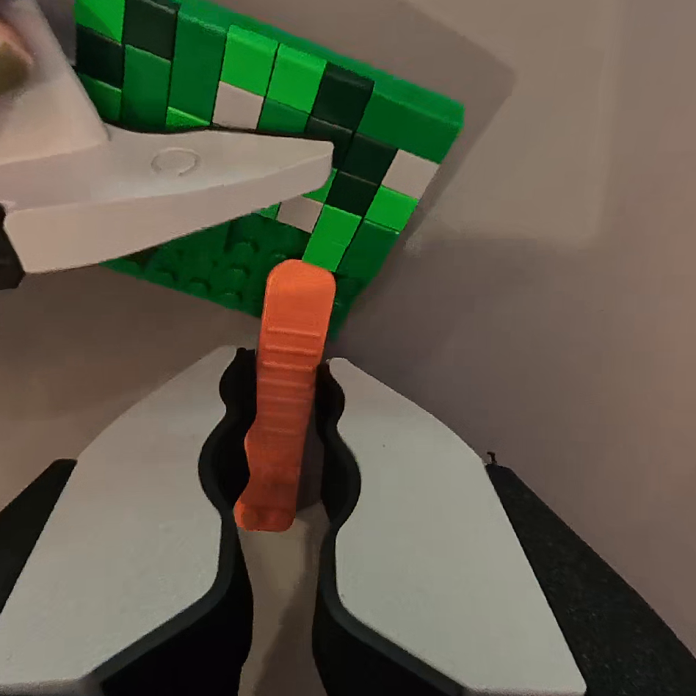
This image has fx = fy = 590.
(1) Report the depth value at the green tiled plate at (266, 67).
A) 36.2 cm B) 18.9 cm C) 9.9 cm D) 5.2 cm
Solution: C
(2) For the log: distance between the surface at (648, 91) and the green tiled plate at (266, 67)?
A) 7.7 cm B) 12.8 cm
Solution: A
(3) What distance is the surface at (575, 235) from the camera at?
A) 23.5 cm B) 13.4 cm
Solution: B
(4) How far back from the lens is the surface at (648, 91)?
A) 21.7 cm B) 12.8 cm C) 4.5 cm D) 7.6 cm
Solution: B
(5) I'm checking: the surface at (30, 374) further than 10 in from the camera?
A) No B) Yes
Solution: A
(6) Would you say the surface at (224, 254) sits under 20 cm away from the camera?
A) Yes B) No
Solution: A
